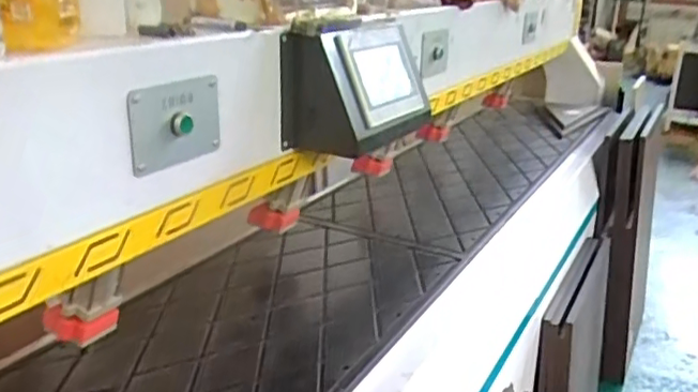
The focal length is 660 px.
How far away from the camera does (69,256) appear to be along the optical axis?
69.6 cm

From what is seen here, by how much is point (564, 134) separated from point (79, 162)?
76.97 inches

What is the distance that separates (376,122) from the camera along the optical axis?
3.379 feet

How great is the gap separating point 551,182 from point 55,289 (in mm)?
1670

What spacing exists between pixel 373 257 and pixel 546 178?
901mm

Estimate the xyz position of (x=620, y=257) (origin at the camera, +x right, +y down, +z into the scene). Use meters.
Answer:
(0.968, 0.220, 2.345)

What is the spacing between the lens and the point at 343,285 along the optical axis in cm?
122.3

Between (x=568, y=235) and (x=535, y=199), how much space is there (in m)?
0.400

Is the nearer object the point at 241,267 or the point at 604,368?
the point at 241,267

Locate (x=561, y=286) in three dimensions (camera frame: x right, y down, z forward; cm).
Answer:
(59.2, 25.2, 183.3)

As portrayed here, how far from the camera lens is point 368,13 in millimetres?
1143

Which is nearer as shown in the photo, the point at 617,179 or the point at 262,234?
the point at 262,234

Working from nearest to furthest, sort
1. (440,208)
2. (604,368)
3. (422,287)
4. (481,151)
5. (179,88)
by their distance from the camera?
1. (179,88)
2. (422,287)
3. (440,208)
4. (481,151)
5. (604,368)

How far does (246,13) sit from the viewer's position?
3.038 feet

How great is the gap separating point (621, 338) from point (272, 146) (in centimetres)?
190.1

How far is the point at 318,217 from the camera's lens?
1.486 meters

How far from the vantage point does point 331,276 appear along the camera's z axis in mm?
1255

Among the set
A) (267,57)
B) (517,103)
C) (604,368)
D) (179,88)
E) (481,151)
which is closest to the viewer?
(179,88)

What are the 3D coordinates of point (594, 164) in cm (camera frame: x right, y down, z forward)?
(89.4, -11.5, 239.4)

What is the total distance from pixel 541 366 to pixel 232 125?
1.149 metres

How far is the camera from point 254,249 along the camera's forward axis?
52.57 inches

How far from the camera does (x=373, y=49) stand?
3.311 ft

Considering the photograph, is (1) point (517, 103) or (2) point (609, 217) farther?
(1) point (517, 103)
